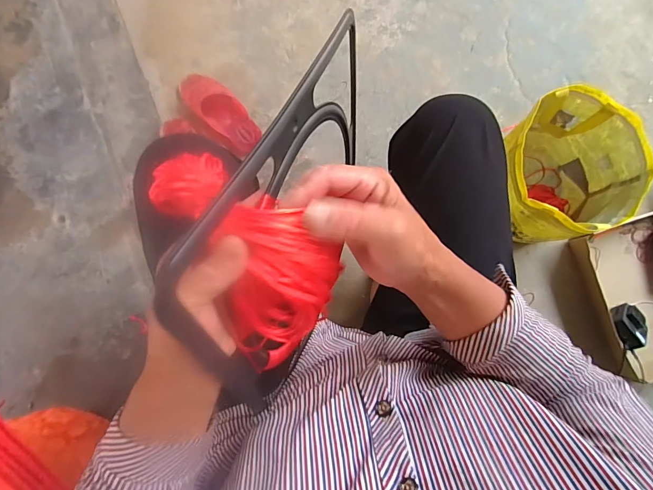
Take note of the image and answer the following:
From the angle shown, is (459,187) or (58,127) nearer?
(459,187)

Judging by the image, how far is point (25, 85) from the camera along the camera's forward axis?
3.175 ft

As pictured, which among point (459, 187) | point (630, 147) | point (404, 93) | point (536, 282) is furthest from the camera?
point (404, 93)

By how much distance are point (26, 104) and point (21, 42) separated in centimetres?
16.9

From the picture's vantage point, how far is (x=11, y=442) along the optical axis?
59.9cm

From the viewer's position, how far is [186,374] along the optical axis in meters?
0.25

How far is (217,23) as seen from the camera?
897 mm

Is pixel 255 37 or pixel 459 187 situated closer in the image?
pixel 459 187

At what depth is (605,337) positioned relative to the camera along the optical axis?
0.71m

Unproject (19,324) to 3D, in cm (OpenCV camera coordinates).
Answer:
(-68.9, 18.4, 90.3)

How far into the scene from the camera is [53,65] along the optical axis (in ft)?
3.19

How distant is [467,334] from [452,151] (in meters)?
0.23

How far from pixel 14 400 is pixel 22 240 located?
0.36m

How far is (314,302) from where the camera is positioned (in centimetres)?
27.0

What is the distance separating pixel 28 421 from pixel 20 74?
80.5 centimetres

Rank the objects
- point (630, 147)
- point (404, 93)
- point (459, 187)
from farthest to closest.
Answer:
point (404, 93), point (630, 147), point (459, 187)

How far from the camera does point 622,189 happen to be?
62.8 centimetres

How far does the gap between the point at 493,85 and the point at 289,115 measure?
0.78 metres

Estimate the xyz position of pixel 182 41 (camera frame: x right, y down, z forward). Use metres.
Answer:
(-0.332, -0.479, 0.915)

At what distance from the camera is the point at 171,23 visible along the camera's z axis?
3.032 ft

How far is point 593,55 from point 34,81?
134.0cm

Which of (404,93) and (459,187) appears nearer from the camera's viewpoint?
(459,187)

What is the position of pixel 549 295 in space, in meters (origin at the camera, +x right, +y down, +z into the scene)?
(0.488, 0.110, 0.764)
